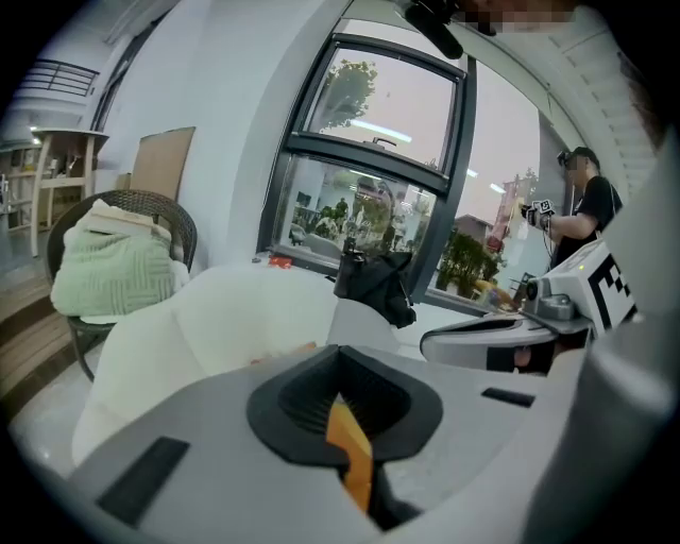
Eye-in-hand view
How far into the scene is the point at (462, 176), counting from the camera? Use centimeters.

65.1 centimeters

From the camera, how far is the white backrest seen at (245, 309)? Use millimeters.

372 millimeters

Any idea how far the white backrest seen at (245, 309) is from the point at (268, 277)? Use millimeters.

110 millimeters

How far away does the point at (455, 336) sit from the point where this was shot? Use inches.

4.0 inches

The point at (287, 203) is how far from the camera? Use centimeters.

91.5 centimeters

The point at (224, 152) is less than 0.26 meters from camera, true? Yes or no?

No

